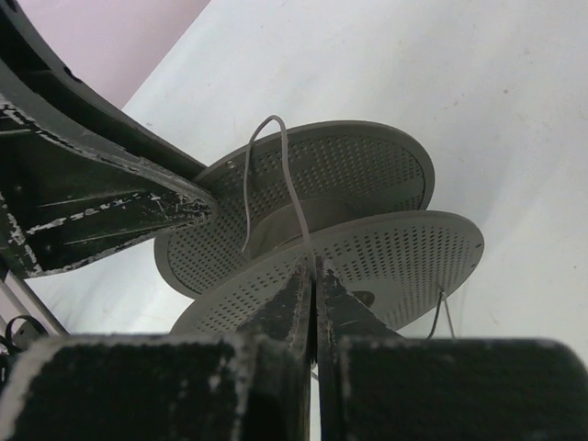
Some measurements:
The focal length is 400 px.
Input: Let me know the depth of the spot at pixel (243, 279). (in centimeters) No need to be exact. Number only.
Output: 18
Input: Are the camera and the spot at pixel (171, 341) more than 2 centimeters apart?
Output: yes
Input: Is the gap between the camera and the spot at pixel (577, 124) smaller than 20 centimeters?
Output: no
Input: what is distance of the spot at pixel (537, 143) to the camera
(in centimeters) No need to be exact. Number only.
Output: 34
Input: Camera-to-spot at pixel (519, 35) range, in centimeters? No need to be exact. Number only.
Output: 40
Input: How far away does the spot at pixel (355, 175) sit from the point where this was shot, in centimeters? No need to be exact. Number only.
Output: 24
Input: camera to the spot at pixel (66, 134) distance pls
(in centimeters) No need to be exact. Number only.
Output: 15
